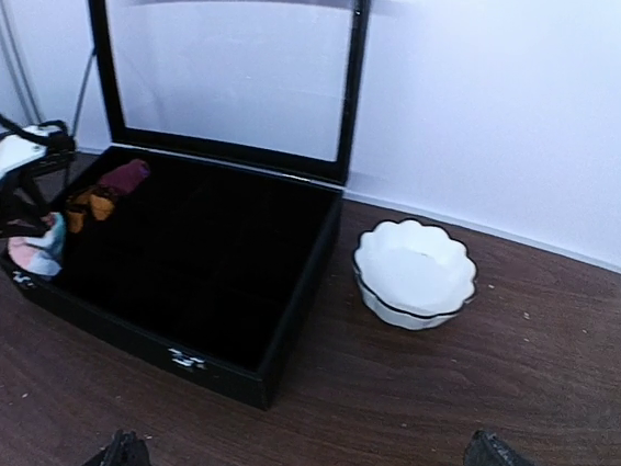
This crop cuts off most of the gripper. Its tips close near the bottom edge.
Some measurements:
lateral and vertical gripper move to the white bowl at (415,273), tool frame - 5 in to the right; 4 in down
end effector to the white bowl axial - 12 in
